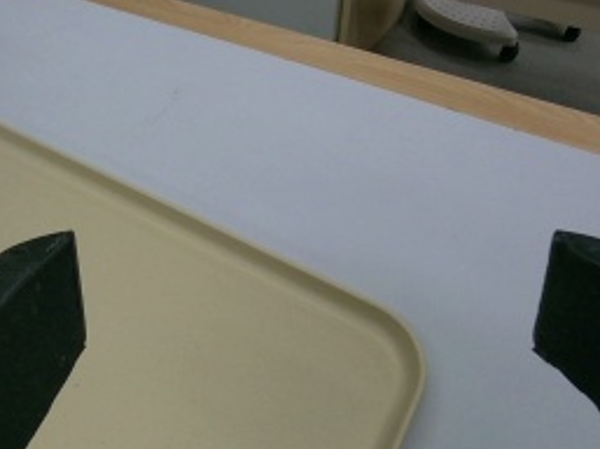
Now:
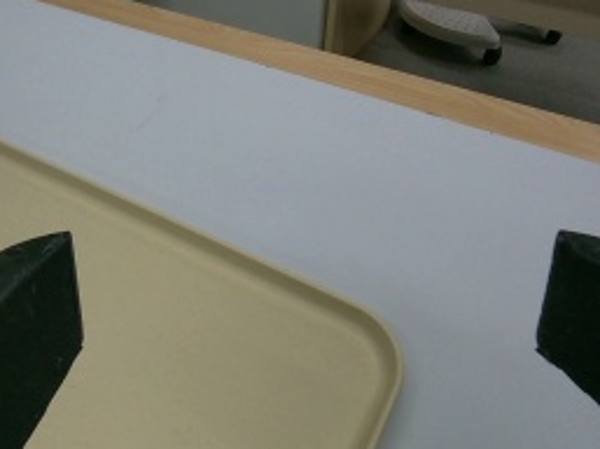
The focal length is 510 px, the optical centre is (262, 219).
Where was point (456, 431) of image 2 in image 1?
[478, 437]
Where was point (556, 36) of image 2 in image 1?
[575, 33]
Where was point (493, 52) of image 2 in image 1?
[510, 49]
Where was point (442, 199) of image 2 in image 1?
[463, 197]
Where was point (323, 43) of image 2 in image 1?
[338, 36]
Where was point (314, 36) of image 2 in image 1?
[329, 29]
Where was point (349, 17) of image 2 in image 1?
[364, 11]
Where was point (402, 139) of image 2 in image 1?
[422, 134]
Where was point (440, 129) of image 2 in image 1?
[461, 125]
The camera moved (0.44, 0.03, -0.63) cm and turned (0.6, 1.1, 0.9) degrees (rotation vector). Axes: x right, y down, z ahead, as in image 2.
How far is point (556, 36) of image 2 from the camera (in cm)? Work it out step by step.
Match in image 1: (575, 33)
Lens distortion: small
Without the rotation = (575, 33) rotated by (-0.6, -1.1, -0.9) degrees = (558, 36)
Shift in x = 558 − 556 = 2 px, too small to triangulate
Estimated depth ≈ 177.6 cm
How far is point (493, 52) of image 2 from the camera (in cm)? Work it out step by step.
Match in image 1: (510, 49)
Lens distortion: small
Without the rotation = (510, 49) rotated by (-0.6, -1.1, -0.9) degrees = (495, 53)
Shift in x = 495 − 493 = 2 px, too small to triangulate
Estimated depth ≈ 165.7 cm
